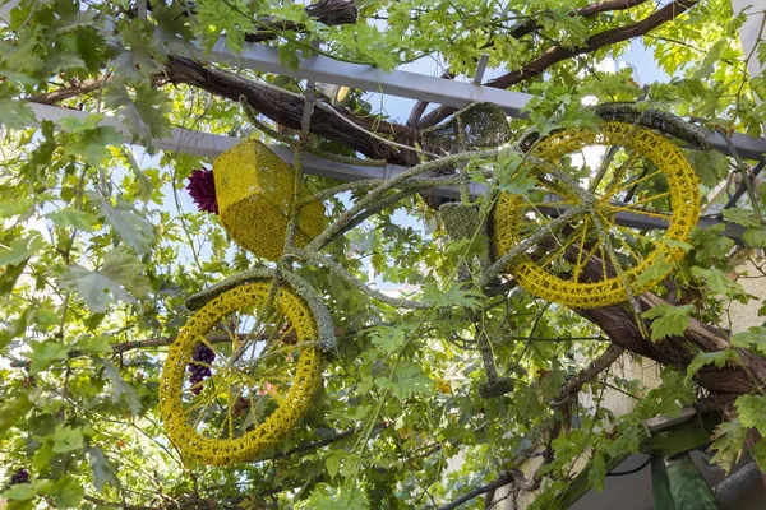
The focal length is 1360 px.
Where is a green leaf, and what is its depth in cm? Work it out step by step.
Position in the image: (107, 281)
Endpoints: (61, 286), (144, 274)
Apparent size = sqrt((144 - 61)^2 + (286 - 274)^2) = 84 px
True size ≈ 15.7 cm
Depth = focal length * true size / apparent size = 1360 * 15.7 / 84 = 254.2 cm
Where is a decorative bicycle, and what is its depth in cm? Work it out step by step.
Position in the image: (527, 236)
Endpoints: (167, 358), (704, 148)
Apparent size = sqrt((704 - 167)^2 + (358 - 148)^2) = 577 px
True size ≈ 145.2 cm
Depth = focal length * true size / apparent size = 1360 * 145.2 / 577 = 342.2 cm
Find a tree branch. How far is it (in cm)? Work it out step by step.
Position in the image: (294, 109)
Endpoints: (169, 65), (409, 157)
Apparent size = sqrt((409 - 169)^2 + (157 - 65)^2) = 257 px
True size ≈ 71.9 cm
Depth = focal length * true size / apparent size = 1360 * 71.9 / 257 = 380.5 cm
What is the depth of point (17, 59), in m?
2.701
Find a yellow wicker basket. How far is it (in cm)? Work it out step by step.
Position in the image: (262, 200)
Endpoints: (226, 151), (298, 246)
Apparent size = sqrt((298 - 226)^2 + (246 - 151)^2) = 119 px
True size ≈ 32.0 cm
Depth = focal length * true size / apparent size = 1360 * 32.0 / 119 = 365.7 cm
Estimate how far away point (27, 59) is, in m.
2.698
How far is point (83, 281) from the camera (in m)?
2.514
